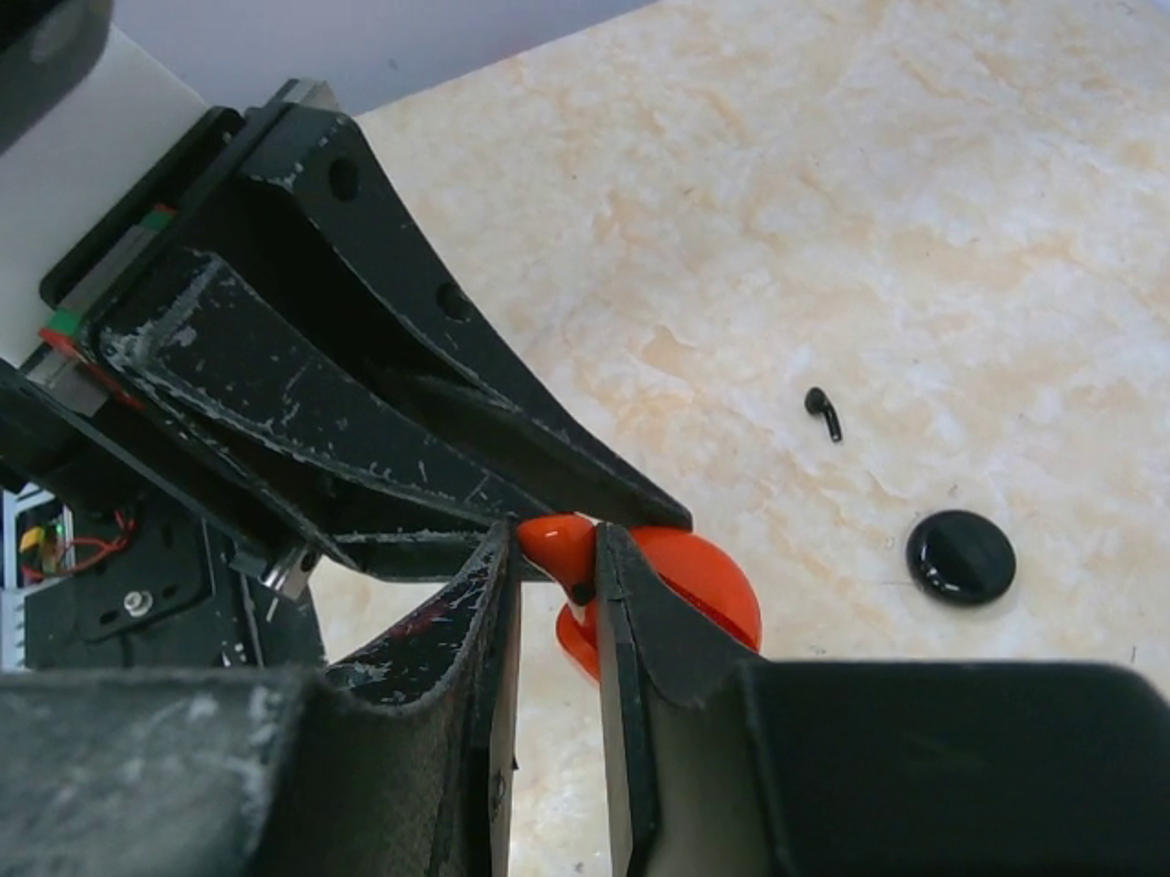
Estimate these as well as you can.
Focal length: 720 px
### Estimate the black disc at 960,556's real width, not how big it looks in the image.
Maybe 0.048 m.

